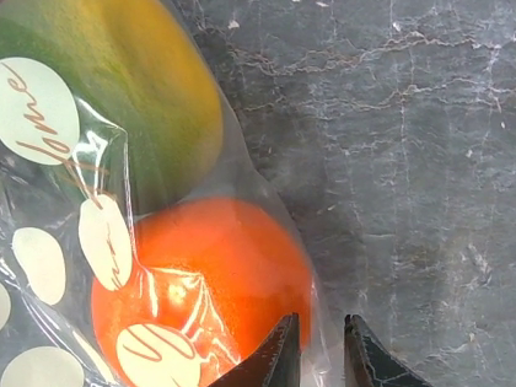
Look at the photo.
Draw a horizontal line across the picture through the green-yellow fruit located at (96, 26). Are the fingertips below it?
yes
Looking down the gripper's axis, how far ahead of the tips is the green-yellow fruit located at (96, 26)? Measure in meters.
roughly 0.047 meters
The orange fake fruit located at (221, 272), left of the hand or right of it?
left
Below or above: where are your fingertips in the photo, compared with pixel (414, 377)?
above
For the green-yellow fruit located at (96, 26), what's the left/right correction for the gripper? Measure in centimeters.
5.8 centimeters to the left
